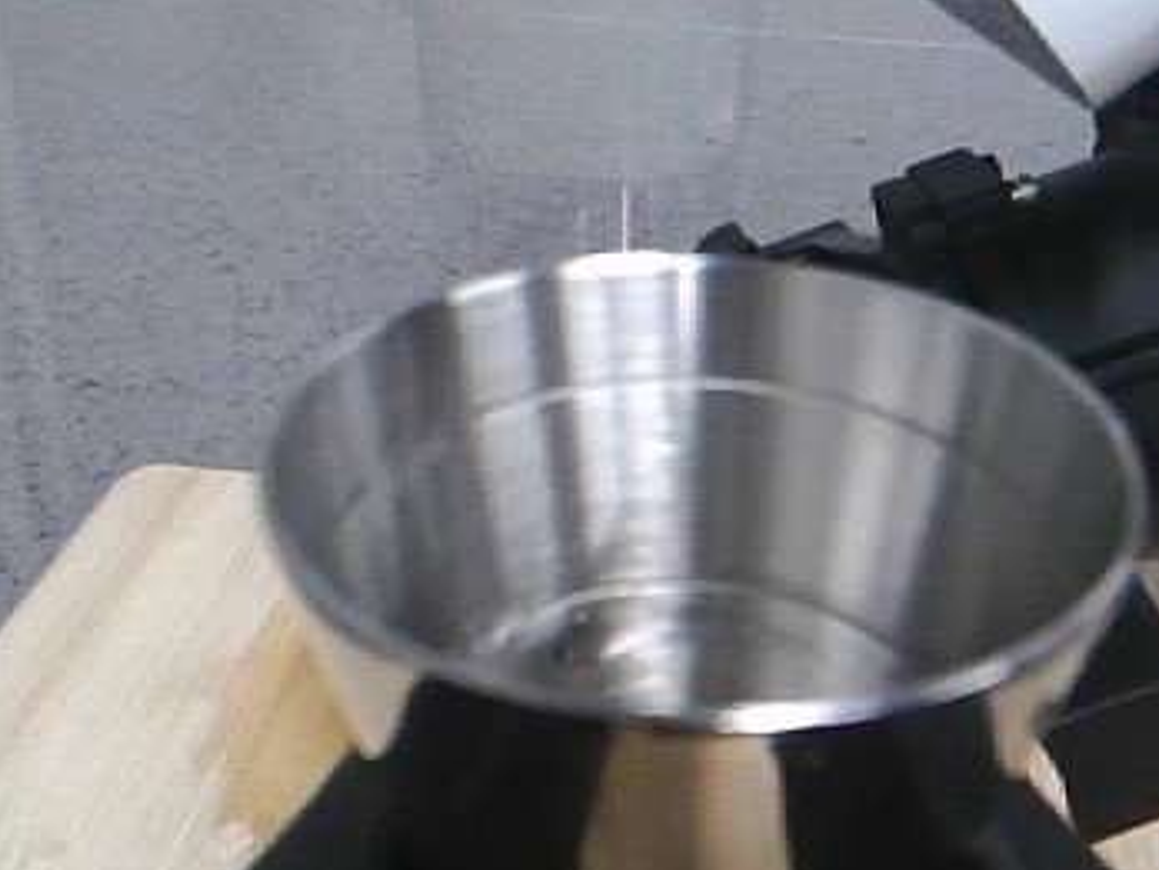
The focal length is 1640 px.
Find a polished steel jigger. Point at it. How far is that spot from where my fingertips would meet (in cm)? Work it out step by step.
Where the fingertips would meet: pixel (675, 813), depth ≈ 11.6 cm
Polished steel jigger: pixel (704, 571), depth ≈ 11.5 cm
Forward = object depth − fingertip depth = 11.5 − 11.6 = -0.1 cm
Right of the fingertips ≈ 0.2 cm
Down from the fingertips ≈ -1.7 cm
Straight-line distance = √(forward² + right² + down²) = √((-0.1)² + 0.2² + (-1.7)²) = 1.7 cm
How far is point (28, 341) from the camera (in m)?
0.442
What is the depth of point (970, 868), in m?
0.092
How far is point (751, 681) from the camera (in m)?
0.116
